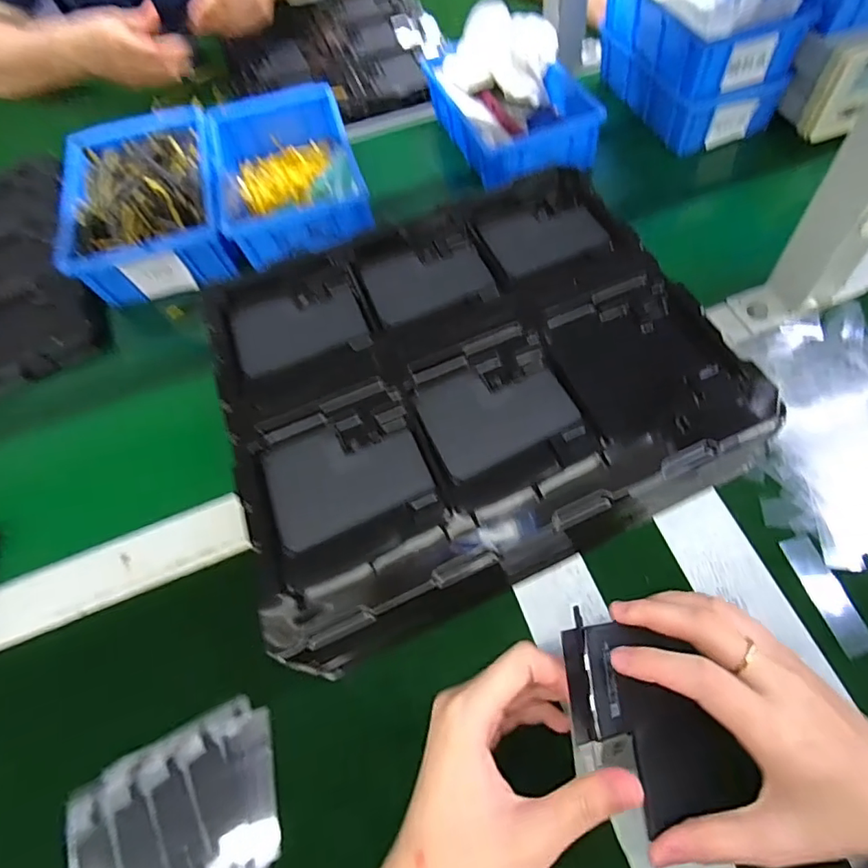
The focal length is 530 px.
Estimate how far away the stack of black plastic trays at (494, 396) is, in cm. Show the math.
Opposite edges: (260, 633), (768, 377)
Real span ~ 42.4 cm
Span in pixels = sqrt((768 - 260)**2 + (633 - 377)**2) = 569 px
Depth = focal length * real span / span in pixels = 530 * 42.4 / 569 = 39.5 cm
